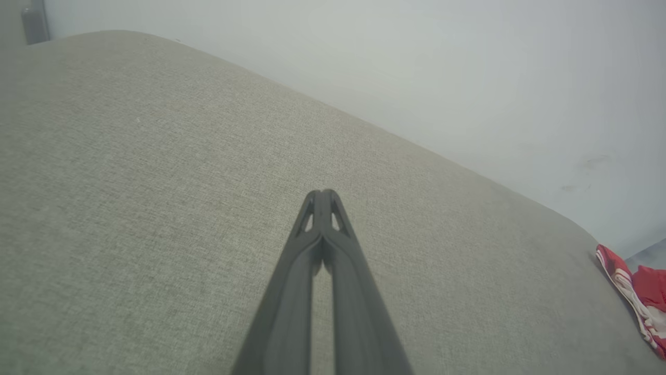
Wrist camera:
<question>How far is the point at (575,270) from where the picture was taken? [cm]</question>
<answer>37.7</answer>
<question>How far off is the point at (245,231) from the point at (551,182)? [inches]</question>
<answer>34.6</answer>
